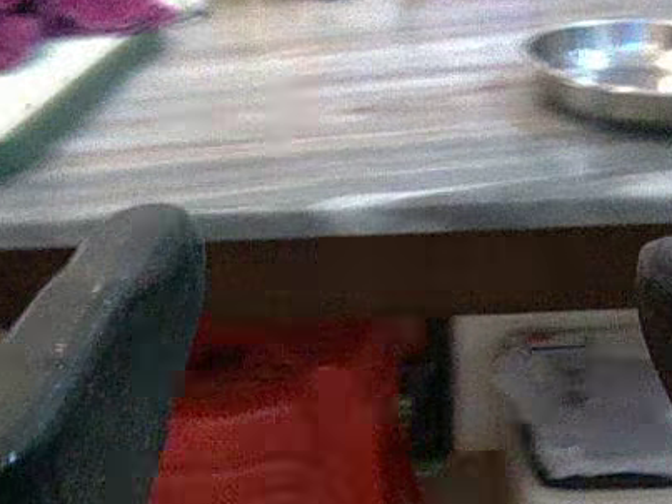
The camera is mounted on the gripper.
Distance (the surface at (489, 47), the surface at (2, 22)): 35.3 cm
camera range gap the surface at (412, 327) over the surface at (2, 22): 51.8 cm
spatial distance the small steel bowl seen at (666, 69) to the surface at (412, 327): 63.1 cm
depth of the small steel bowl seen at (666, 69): 41.1 cm
